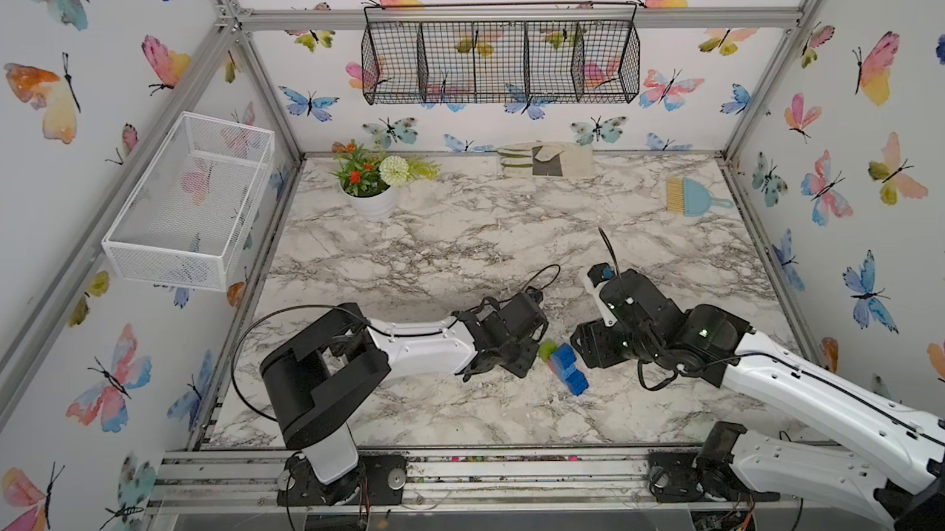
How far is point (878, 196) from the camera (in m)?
0.786
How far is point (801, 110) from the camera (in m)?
0.993
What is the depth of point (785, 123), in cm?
104.4
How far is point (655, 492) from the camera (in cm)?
73.7
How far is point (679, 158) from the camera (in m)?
1.236
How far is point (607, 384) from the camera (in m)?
0.857
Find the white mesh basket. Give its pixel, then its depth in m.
(199, 193), 0.894 m
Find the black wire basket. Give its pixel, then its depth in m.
(442, 52), 0.992 m
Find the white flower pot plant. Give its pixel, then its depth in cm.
(369, 179), 98.7 cm
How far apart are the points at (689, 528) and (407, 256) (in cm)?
70.5
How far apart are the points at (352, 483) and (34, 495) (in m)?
0.374
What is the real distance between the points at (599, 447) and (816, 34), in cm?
92.8
